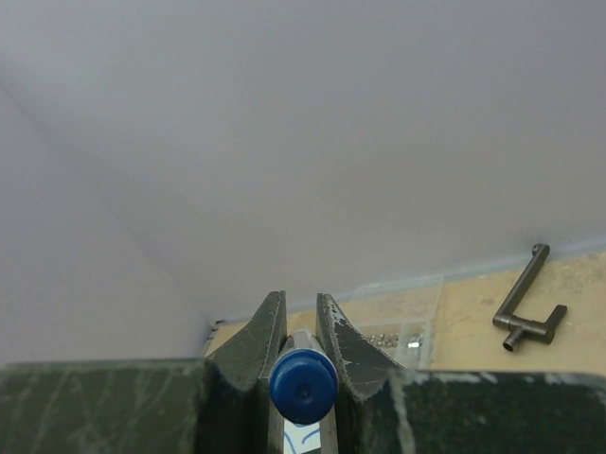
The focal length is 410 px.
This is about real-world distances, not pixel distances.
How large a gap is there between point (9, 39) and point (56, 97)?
0.412 ft

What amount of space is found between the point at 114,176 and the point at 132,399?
1.01m

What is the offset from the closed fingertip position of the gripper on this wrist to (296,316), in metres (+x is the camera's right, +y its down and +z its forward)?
(-0.015, 0.187, 0.840)

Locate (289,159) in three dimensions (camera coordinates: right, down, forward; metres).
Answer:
(-0.026, -0.129, 0.790)

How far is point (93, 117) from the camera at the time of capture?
2.825 feet

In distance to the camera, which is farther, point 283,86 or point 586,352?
point 283,86

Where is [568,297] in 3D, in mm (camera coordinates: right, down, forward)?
(432, 115, 655)

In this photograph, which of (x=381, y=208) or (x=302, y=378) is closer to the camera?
(x=302, y=378)

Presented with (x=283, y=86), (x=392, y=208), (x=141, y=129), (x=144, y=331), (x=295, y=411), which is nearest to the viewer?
(x=295, y=411)

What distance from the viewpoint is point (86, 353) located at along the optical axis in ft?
2.85

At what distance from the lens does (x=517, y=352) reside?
627 mm

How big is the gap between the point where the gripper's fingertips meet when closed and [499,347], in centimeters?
61.4

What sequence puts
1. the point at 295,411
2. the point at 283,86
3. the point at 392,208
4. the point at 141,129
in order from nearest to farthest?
1. the point at 295,411
2. the point at 283,86
3. the point at 392,208
4. the point at 141,129

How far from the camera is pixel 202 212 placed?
936 millimetres

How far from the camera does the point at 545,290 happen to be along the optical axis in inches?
27.10

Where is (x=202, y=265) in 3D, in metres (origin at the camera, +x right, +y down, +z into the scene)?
(-0.256, 0.098, 1.046)

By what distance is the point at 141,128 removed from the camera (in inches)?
33.11

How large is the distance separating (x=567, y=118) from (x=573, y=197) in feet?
0.47

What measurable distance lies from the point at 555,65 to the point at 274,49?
42.1cm

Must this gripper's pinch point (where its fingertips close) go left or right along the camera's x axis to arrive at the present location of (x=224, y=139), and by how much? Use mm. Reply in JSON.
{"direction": "left", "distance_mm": 152}

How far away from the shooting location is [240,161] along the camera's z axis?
82.2 cm

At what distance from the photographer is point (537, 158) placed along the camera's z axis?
0.66 m

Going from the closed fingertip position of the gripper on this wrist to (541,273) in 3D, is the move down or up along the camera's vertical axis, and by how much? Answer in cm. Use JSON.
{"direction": "down", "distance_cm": 5.5}

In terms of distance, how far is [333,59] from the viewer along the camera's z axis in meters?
0.66

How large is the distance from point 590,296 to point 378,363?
0.71 m

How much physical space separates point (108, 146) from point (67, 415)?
97.0 cm

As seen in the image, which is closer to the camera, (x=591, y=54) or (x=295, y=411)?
(x=295, y=411)
